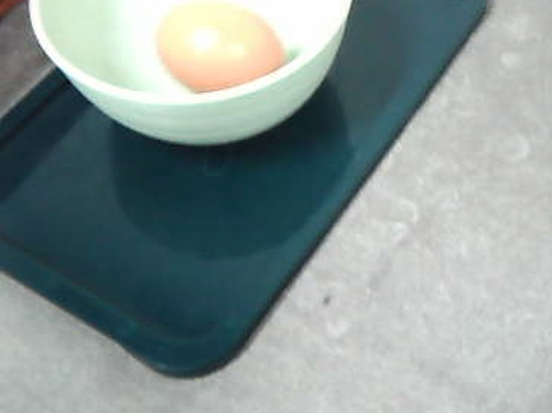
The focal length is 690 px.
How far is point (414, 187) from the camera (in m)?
0.313
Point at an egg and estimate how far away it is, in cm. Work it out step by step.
Position in the image: (216, 44)
Edge pixels: (162, 60), (268, 25)
Span in the image = √((268 - 162)² + (60 - 25)²) = 112 px
Real span ≈ 4.8 cm
Depth = focal length × real span / span in the image = 690 × 4.8 / 112 = 29.6 cm
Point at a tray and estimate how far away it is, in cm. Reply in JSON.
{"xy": [169, 245], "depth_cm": 29.6}
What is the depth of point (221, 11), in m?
0.293
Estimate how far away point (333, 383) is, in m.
0.273
